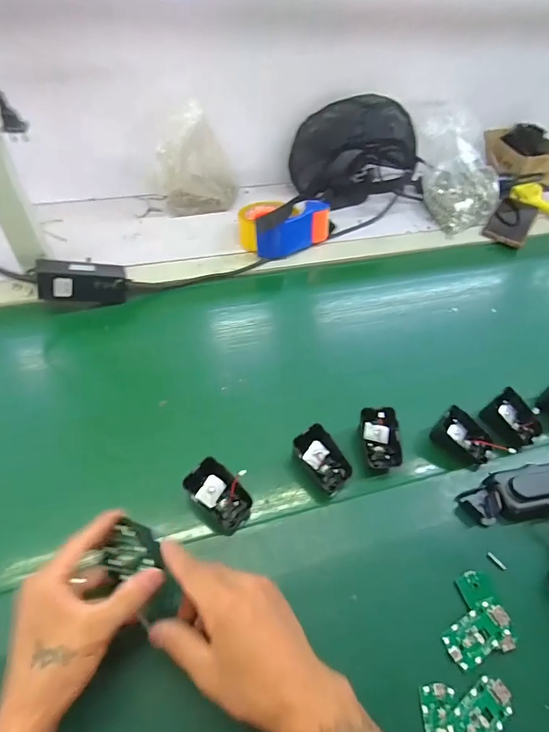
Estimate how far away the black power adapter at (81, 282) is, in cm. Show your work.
Opposite edges: (36, 279), (127, 287)
Real span ≈ 13.0 cm
Span in pixels = √((127 - 36)² + (287 - 279)²) = 91 px
Focal length ≈ 400 px
Depth = focal length × real span / span in pixels = 400 × 13.0 / 91 = 57.1 cm
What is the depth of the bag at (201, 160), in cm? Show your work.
Opposite edges: (194, 102), (194, 215)
Real span ≈ 20.7 cm
Span in pixels = 215 - 102 = 113 px
Depth = focal length × real span / span in pixels = 400 × 20.7 / 113 = 73.3 cm
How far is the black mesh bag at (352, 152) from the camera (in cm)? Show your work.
Opposite edges: (288, 155), (416, 154)
Real span ≈ 25.4 cm
Span in pixels = √((416 - 288)² + (155 - 154)²) = 128 px
Depth = focal length × real span / span in pixels = 400 × 25.4 / 128 = 79.4 cm
